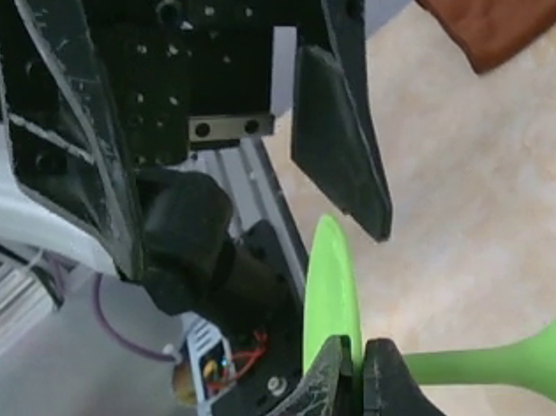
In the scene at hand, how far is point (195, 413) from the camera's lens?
0.558 m

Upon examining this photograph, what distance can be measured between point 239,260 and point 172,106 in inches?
11.26

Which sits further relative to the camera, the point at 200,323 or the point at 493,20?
the point at 200,323

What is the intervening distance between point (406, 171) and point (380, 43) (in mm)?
202

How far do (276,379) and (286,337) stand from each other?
3.7 cm

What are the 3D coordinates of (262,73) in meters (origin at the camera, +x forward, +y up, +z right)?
(0.274, 0.052, -0.005)

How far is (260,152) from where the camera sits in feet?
2.427

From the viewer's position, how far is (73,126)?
0.220m

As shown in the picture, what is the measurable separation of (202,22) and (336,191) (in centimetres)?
7.4

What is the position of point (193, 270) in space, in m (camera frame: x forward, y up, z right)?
(0.484, -0.043, -0.056)

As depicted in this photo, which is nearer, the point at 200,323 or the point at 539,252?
the point at 539,252

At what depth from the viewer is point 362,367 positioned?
12.4 cm

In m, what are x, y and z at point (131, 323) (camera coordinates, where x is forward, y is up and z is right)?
(0.708, -0.116, -0.143)

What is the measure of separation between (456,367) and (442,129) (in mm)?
421

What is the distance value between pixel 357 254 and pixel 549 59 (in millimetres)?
215

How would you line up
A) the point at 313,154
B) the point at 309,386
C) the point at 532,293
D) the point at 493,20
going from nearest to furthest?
the point at 309,386, the point at 313,154, the point at 532,293, the point at 493,20

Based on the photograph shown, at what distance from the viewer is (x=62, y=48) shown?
0.201 m

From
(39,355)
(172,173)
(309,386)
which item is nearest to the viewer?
(309,386)

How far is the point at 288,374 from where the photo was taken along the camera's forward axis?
50.3 cm

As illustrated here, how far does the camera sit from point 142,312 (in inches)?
27.86

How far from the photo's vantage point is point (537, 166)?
0.467 meters

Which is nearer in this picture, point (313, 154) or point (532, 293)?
point (313, 154)

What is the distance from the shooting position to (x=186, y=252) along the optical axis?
1.566 feet
